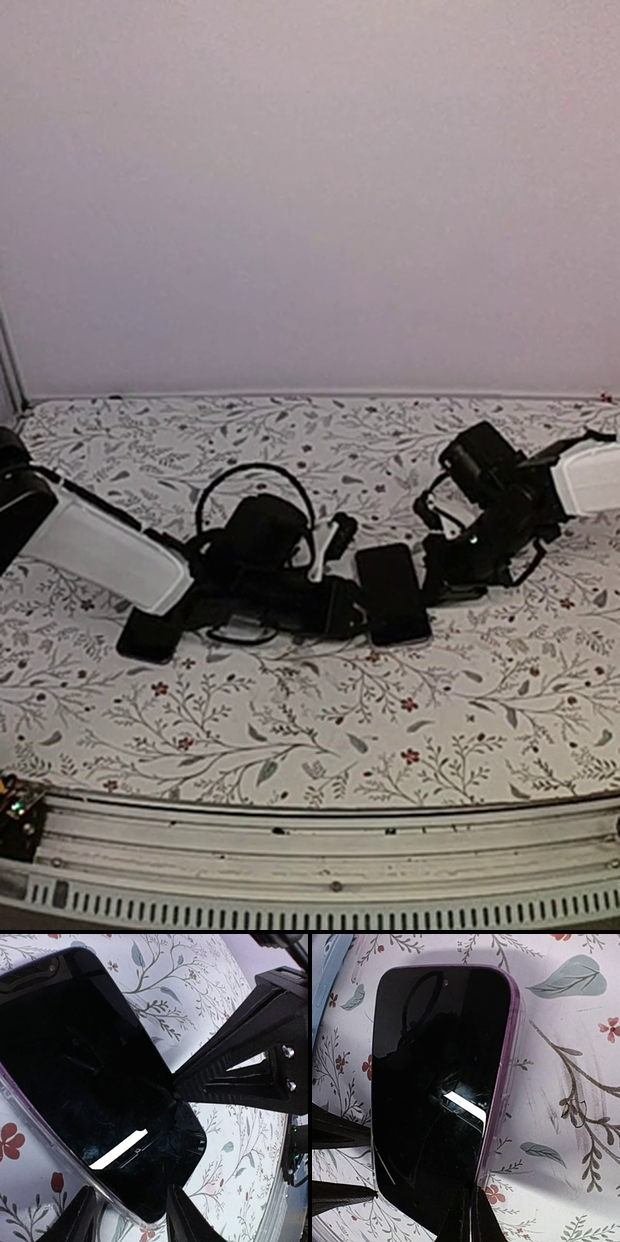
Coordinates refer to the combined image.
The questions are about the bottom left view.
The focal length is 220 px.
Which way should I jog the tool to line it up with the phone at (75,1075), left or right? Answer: Left.
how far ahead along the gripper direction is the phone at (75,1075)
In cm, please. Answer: 2.2 centimeters.
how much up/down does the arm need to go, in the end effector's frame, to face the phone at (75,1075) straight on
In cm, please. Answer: Up by 5.1 centimeters.
